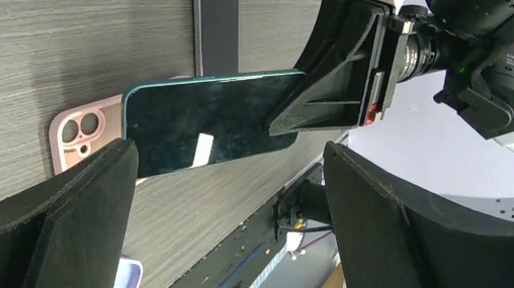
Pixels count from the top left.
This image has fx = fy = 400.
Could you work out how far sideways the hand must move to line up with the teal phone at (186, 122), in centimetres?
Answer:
3.1 centimetres left to line up with the teal phone at (186, 122).
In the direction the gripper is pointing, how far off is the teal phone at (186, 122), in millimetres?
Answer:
77 millimetres forward.
